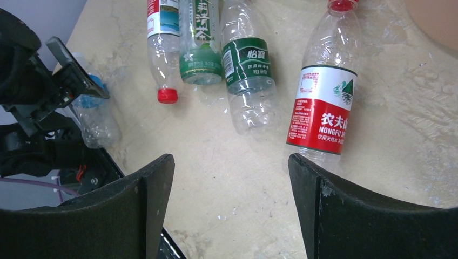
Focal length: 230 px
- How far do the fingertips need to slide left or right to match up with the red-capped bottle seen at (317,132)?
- 9 centimetres to the right
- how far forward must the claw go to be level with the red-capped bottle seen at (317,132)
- 7 centimetres
